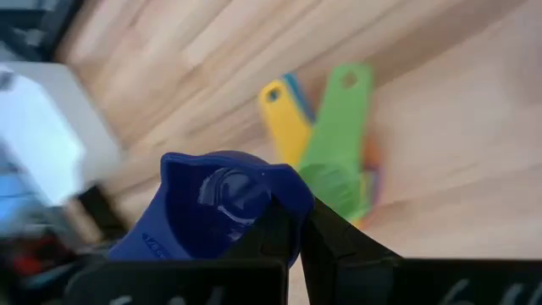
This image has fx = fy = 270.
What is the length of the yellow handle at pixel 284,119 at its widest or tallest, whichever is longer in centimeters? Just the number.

6

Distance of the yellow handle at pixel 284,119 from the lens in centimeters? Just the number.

23

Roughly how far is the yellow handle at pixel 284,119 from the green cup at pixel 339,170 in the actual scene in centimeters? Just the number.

6

